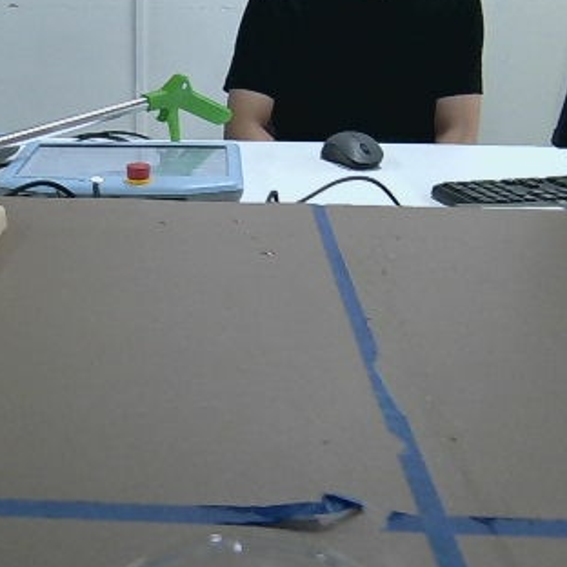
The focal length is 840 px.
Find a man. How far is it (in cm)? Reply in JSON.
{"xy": [358, 39], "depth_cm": 157.0}
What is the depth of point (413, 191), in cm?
106.7
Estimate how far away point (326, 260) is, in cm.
55.6
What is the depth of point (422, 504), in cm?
32.0
